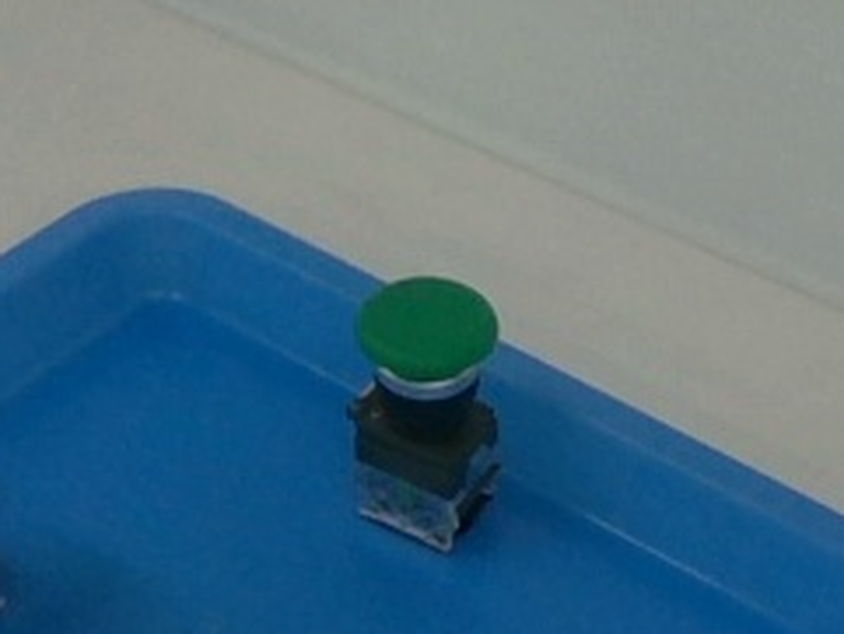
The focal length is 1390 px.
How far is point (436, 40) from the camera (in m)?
0.58
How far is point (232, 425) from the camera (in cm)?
44.6
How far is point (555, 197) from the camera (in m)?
0.56
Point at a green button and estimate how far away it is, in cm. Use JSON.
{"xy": [425, 327], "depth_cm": 37.3}
